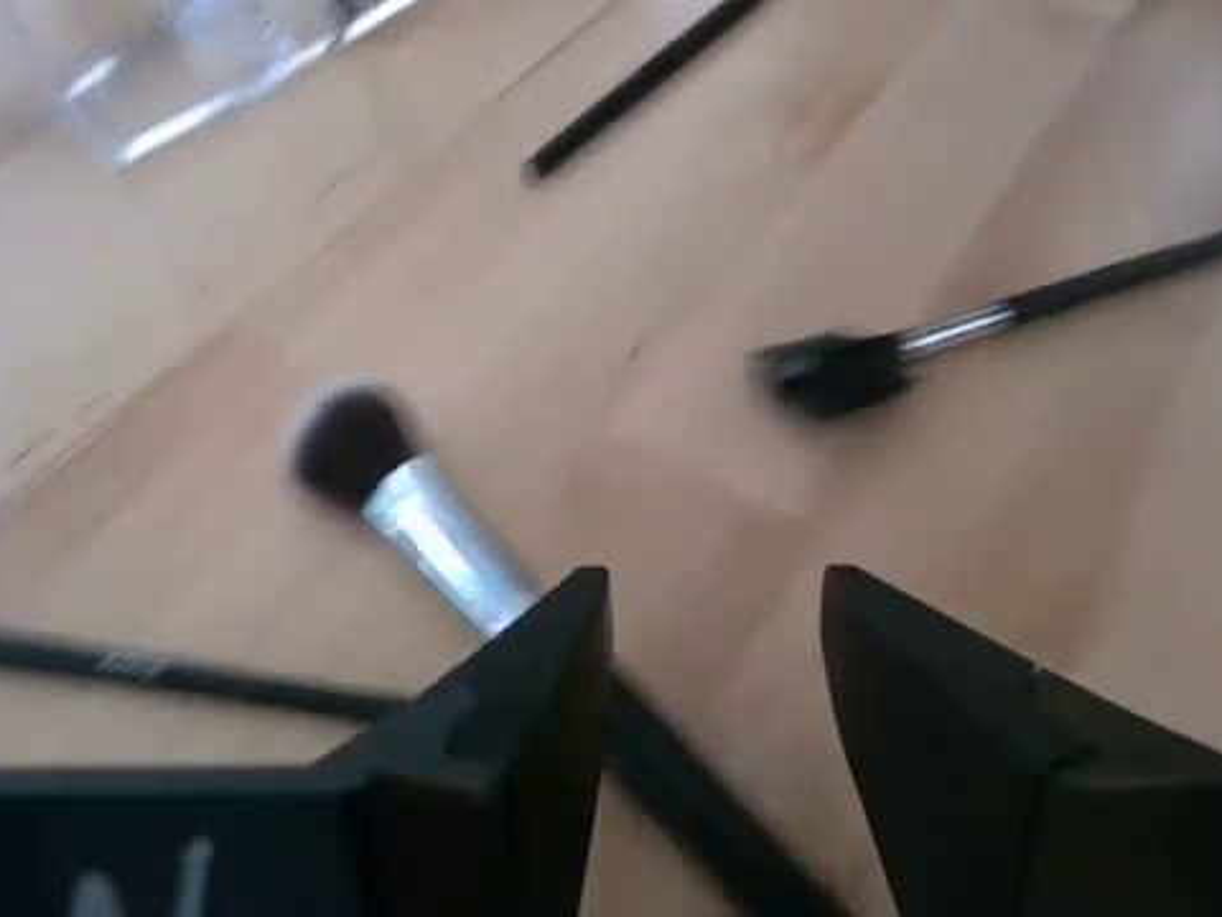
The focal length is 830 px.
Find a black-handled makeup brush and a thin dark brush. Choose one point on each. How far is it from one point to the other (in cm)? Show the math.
Black-handled makeup brush: at (831, 373), depth ≈ 15.5 cm
Thin dark brush: at (355, 444), depth ≈ 16.3 cm
Gap across the image ≈ 9.3 cm
Depth gap = 16.3 - 15.5 = 0.8 cm
Total distance = √(gap across the image² + depth gap²) = √(9.3² + 0.8²) = 9.3 cm
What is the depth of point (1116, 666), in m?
0.129
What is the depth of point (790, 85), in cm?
22.0
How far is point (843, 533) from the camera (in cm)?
14.6
